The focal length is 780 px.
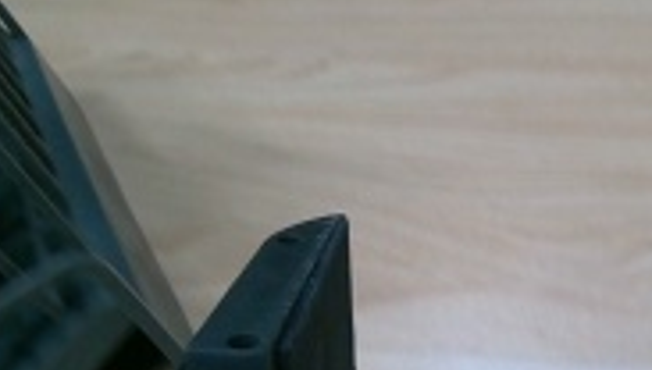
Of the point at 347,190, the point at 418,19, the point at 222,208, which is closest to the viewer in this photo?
the point at 347,190

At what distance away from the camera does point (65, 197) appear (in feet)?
0.79

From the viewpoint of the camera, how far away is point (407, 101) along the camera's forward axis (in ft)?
0.96

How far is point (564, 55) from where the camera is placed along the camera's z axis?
27.8cm

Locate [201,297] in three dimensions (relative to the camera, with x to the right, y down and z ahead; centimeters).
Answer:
(-3.8, 3.6, 25.6)

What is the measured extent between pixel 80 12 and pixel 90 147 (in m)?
0.21

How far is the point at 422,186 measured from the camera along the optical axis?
253 millimetres

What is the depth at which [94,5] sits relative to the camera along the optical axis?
1.650 ft

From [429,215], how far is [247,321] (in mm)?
168

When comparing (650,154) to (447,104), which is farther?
(447,104)

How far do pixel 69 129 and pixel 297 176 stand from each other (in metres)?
0.08

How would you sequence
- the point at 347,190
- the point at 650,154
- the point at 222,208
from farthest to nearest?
the point at 222,208, the point at 347,190, the point at 650,154

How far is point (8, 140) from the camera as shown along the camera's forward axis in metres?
0.21

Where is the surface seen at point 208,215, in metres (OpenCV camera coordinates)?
(-0.040, 0.011, 0.289)

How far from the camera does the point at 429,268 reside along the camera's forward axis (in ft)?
0.73

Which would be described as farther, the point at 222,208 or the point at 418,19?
the point at 418,19

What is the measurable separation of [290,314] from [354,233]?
16.9 cm

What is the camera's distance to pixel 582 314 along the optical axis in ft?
0.62

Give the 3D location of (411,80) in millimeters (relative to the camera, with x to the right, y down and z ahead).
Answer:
(34, -41, 305)

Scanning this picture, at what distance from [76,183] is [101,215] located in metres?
0.03

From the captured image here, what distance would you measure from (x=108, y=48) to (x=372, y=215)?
243 millimetres

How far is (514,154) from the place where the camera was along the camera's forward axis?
247mm
